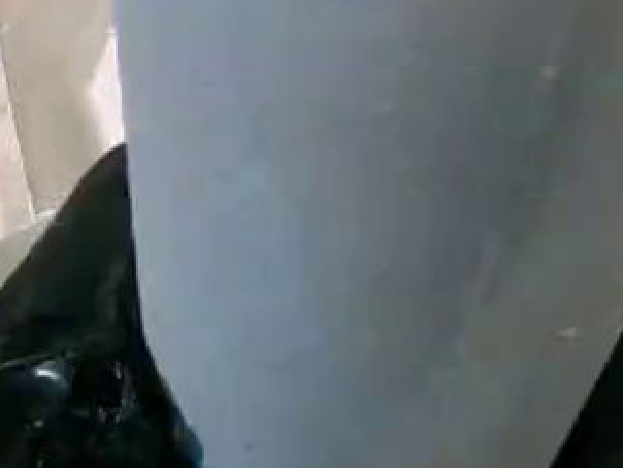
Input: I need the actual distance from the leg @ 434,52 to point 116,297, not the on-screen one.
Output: ~1.6 inches
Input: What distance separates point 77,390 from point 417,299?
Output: It's about 1.1 inches.
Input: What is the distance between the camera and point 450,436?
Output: The depth is 2.7 inches.
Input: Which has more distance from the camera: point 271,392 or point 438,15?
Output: I think point 271,392.
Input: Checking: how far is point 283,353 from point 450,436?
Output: Approximately 0.6 inches.
